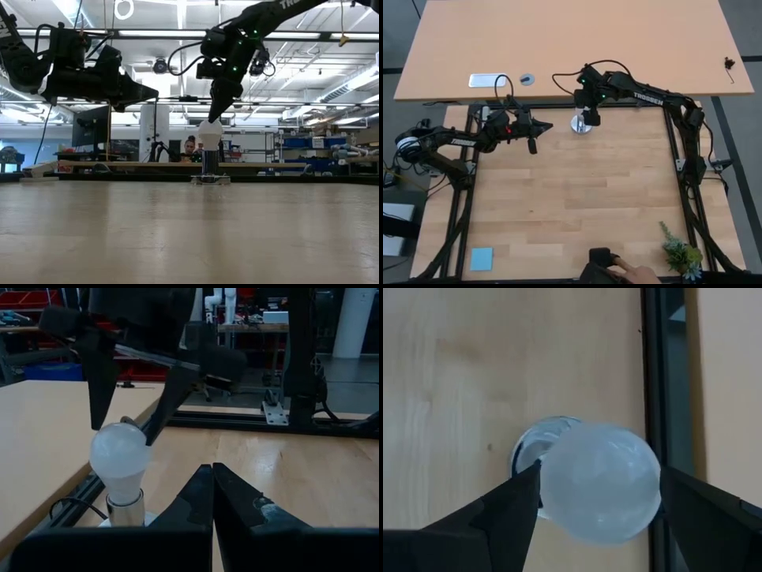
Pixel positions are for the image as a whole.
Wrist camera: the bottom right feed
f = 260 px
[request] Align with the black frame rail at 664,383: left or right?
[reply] right
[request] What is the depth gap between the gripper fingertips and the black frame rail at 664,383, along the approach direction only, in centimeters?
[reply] 16.7
